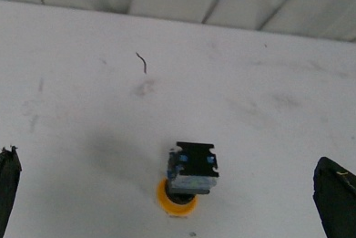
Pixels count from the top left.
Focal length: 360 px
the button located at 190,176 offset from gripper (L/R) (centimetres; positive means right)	4
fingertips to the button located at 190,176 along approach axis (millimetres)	125
